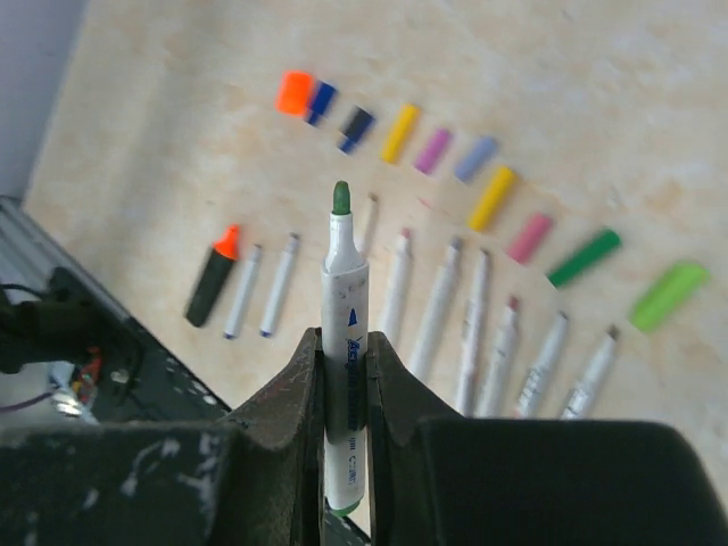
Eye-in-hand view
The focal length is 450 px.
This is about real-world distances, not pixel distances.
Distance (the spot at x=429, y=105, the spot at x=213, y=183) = 21.5cm.
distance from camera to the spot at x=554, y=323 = 25.7cm.
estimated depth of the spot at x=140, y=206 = 46.7cm.
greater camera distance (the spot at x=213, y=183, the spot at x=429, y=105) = The spot at x=213, y=183.
